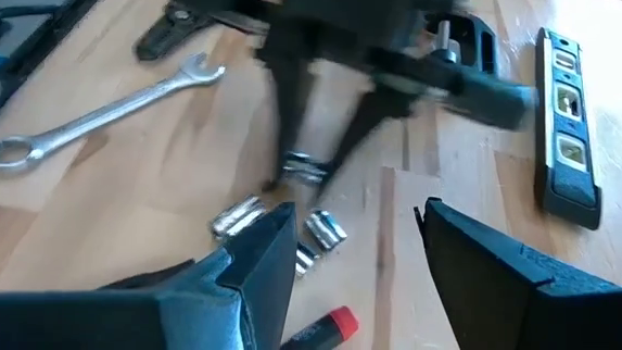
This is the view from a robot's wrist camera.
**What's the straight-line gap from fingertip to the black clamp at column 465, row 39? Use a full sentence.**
Right now, the black clamp at column 465, row 39 is 248 mm from the gripper tips.

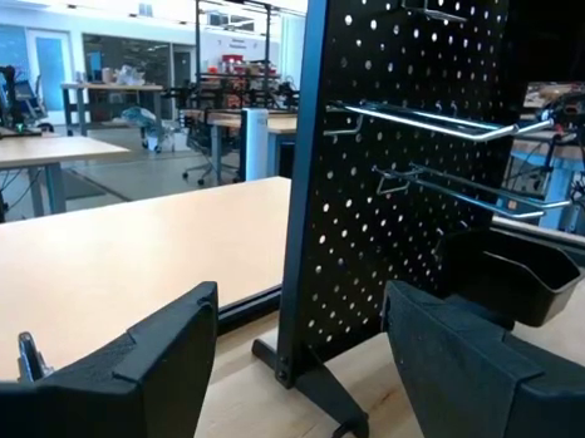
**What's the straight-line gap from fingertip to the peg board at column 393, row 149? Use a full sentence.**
Right now, the peg board at column 393, row 149 is 254 mm from the gripper tips.

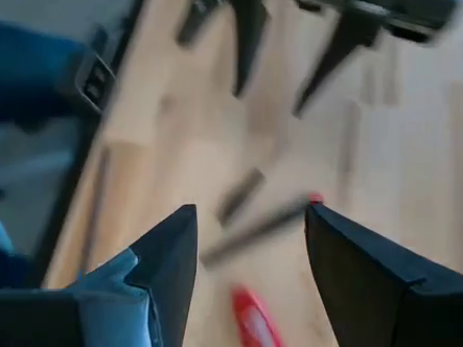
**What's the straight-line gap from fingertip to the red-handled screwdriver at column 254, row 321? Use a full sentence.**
Right now, the red-handled screwdriver at column 254, row 321 is 169 mm from the gripper tips.

